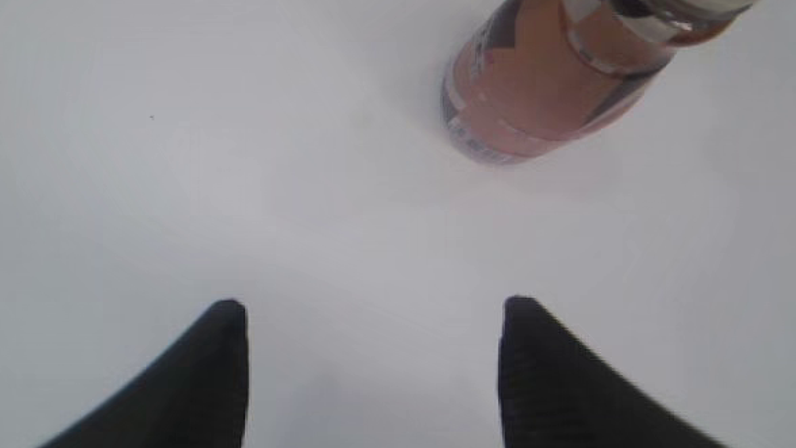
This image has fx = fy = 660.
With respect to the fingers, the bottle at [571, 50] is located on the right.
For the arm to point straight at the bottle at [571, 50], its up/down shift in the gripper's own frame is 0.036 m up.
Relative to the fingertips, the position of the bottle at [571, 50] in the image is higher.
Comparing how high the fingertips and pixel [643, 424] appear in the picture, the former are higher.
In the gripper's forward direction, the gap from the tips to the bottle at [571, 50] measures 0.091 m.
